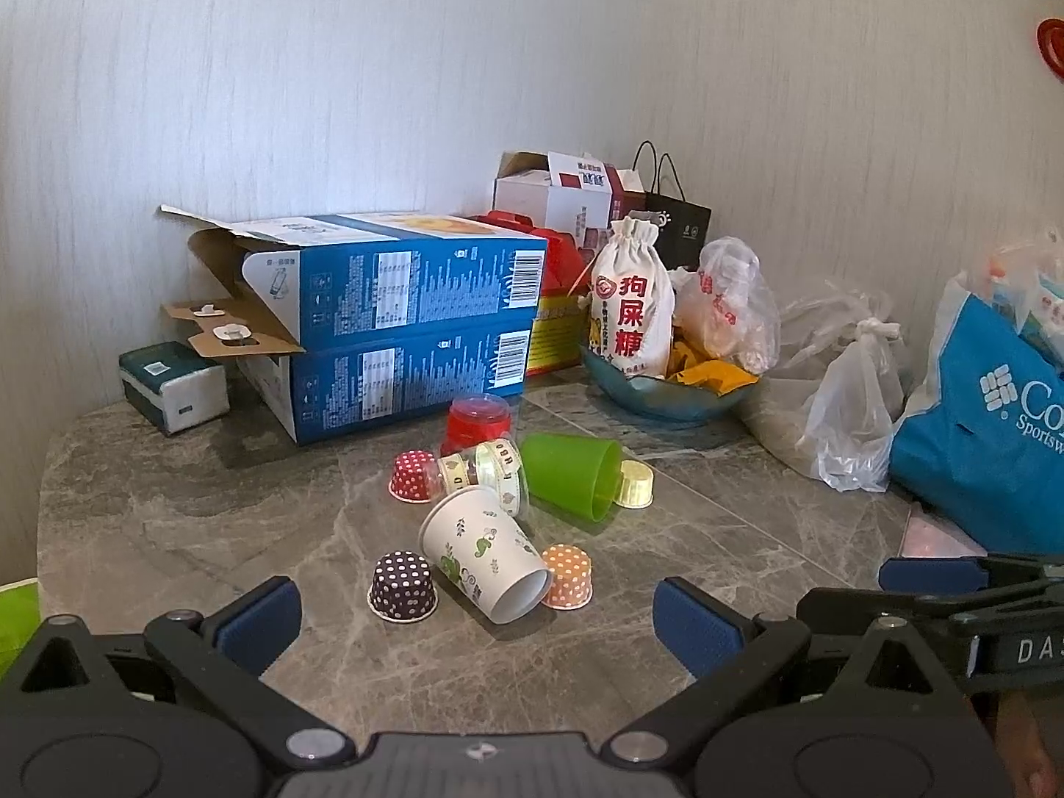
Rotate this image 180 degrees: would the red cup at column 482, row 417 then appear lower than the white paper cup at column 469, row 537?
Yes.
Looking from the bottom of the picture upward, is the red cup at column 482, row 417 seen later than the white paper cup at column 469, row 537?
Yes.
